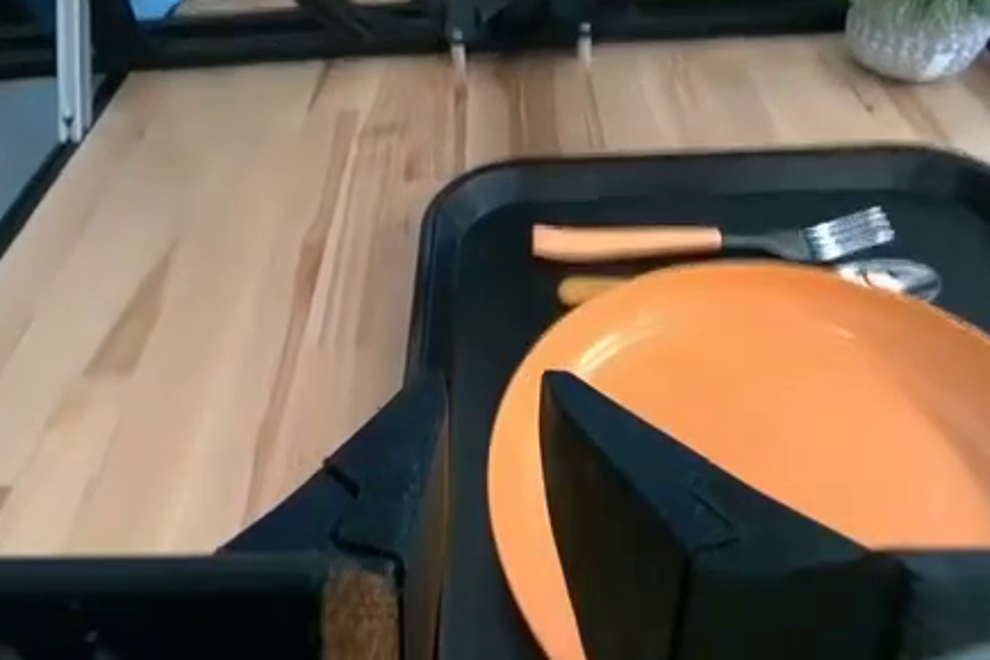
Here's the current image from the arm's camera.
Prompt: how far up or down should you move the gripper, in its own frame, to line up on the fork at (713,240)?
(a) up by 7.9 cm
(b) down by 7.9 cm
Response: b

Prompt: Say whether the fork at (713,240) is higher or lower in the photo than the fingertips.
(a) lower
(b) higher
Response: b

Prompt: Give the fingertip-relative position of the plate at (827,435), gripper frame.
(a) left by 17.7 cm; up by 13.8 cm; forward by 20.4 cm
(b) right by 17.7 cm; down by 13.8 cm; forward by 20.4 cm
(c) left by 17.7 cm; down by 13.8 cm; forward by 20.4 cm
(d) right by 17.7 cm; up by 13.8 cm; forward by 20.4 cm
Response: b

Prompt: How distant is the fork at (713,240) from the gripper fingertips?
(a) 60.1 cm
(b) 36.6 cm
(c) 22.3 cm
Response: b

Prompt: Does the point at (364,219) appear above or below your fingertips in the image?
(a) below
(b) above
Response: b

